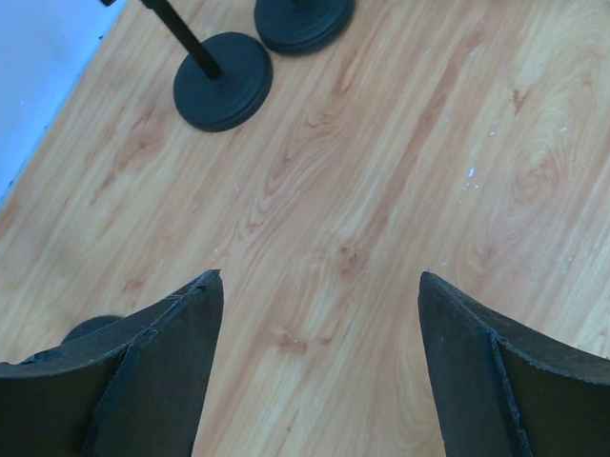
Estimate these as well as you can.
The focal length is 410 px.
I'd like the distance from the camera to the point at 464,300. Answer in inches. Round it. 4 inches
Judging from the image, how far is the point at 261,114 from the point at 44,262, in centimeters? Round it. 30 centimeters
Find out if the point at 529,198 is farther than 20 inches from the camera No
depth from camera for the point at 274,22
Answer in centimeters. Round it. 43 centimeters
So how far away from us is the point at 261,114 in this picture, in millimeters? 426 millimeters
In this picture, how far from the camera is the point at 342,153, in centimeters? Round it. 38 centimeters
